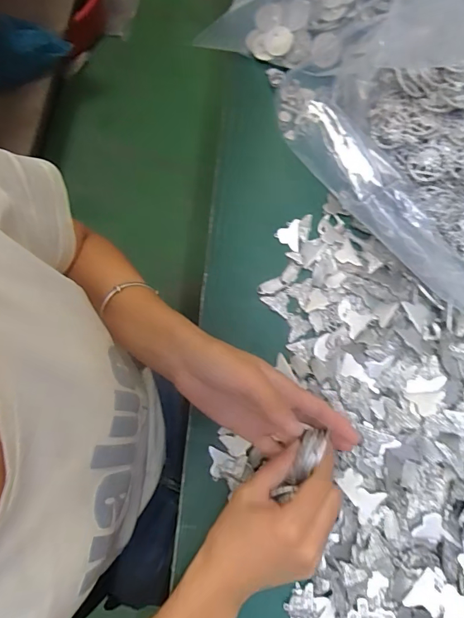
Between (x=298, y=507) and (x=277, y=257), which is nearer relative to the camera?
(x=298, y=507)

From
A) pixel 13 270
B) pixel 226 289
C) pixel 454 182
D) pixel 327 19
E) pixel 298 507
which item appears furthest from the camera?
pixel 226 289

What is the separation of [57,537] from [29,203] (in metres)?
0.232

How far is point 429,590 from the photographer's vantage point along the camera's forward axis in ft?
1.215

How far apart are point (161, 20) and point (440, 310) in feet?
4.663

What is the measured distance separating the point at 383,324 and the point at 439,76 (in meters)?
0.244

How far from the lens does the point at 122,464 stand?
0.318 metres

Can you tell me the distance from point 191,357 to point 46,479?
121 mm

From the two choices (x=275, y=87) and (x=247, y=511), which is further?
(x=275, y=87)

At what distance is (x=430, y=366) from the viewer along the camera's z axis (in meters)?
0.413

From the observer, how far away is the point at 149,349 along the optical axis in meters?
0.357

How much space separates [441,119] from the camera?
36.8cm

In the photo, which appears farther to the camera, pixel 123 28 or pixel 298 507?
pixel 123 28

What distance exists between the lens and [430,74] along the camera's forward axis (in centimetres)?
36.1

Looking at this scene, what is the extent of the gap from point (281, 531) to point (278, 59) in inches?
20.37

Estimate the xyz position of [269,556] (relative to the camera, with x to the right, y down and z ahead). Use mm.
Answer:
(27, 168, 297)

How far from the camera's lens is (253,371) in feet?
0.999

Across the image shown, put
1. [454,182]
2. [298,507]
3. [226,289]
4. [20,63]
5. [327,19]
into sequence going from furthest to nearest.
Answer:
[20,63], [226,289], [327,19], [454,182], [298,507]

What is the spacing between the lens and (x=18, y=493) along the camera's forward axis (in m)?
0.244

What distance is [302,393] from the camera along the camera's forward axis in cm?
32.8

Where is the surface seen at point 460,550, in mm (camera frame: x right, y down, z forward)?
(205, 216, 381)

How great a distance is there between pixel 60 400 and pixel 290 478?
176 millimetres

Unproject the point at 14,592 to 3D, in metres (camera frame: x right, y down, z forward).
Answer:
(-0.115, 0.150, 0.240)
